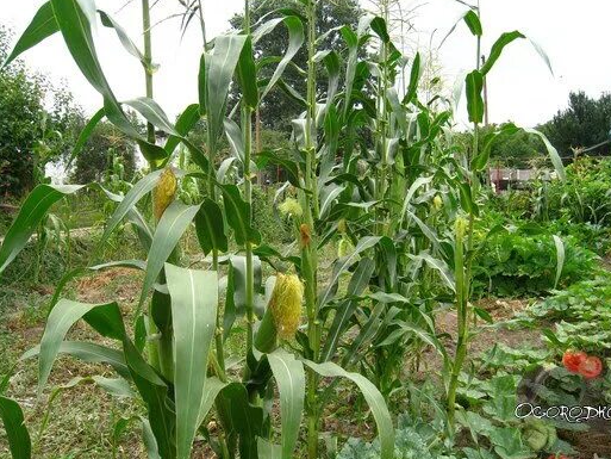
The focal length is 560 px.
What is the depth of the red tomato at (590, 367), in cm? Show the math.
Endpoints: (590, 355), (590, 379)
Real size ≈ 9.3 cm
Size in the image = 379 - 355 = 24 px
Depth = focal length × real size / size in the image = 560 × 9.3 / 24 = 217.0 cm
